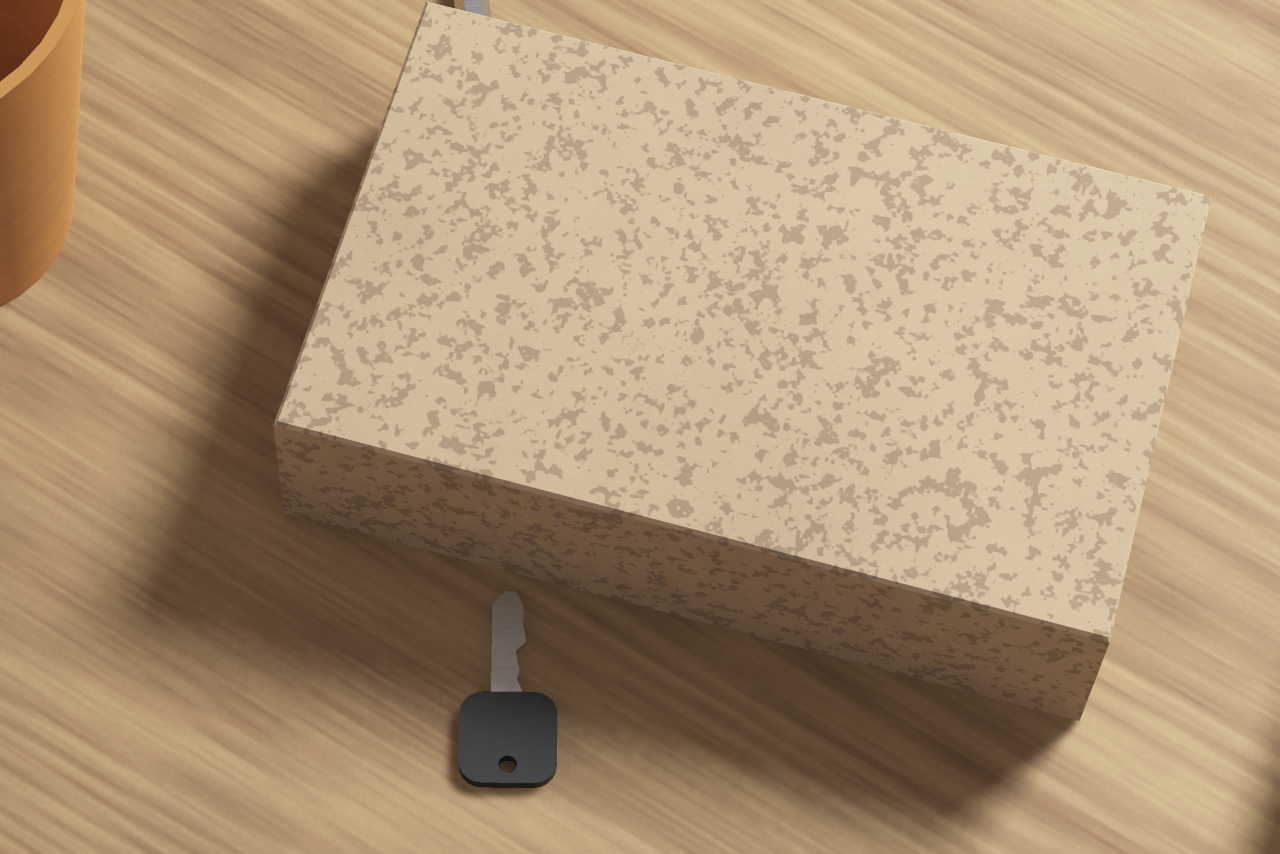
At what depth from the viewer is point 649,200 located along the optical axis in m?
0.773

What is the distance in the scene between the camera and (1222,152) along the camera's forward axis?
83.5 cm

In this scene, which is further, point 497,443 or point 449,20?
point 449,20

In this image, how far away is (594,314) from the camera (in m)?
0.759

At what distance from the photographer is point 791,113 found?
0.784 m

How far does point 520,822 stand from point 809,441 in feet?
0.332

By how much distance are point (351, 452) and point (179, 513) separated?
5.6 centimetres

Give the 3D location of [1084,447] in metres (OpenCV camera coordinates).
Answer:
(0.094, 0.004, 0.749)

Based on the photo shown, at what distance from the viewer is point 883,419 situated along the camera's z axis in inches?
29.54

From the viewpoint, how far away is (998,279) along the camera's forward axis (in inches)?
30.19

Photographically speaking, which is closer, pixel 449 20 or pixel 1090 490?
pixel 1090 490

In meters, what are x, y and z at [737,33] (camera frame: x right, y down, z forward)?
(0.023, -0.094, 0.845)

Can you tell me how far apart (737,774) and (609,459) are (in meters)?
0.074

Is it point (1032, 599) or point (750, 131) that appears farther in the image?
point (750, 131)

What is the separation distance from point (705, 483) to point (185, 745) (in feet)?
0.410

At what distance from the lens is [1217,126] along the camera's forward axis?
0.838 m

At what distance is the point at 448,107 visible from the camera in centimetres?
78.2
